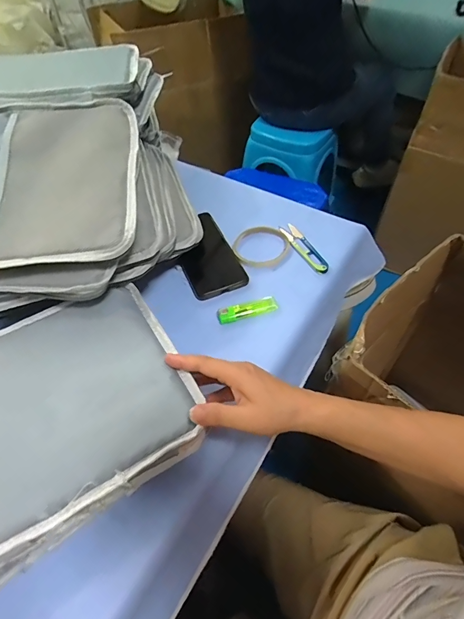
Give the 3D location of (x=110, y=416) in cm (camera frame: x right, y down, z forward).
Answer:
(-11.5, 10.1, 35.9)

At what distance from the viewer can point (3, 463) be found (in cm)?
33.4

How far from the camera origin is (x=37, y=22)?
1.977 metres

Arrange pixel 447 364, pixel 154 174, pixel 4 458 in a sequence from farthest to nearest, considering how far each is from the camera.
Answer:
pixel 447 364 → pixel 154 174 → pixel 4 458

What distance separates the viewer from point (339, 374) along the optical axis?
52.9 centimetres

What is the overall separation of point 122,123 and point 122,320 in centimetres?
24.2

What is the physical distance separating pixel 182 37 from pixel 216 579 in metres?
1.697

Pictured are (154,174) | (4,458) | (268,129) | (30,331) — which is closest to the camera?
(4,458)

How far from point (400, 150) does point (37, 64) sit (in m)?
1.431

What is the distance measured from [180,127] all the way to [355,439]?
1693mm

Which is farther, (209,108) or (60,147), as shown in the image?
(209,108)

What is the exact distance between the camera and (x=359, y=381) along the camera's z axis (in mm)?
497

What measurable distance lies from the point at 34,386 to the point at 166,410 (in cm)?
13.9

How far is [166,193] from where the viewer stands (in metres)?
0.549

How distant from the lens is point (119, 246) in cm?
39.2

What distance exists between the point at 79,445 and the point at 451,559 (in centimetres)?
43.2

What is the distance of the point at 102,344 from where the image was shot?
407mm

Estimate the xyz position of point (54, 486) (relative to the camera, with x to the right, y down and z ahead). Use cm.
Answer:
(-15.2, 15.1, 32.3)

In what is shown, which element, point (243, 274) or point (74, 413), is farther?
point (243, 274)

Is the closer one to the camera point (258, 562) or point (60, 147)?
point (60, 147)

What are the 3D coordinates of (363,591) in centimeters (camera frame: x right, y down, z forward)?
(13.7, 29.4, 39.6)

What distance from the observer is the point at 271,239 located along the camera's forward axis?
609 millimetres

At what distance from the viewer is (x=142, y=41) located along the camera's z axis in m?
1.460
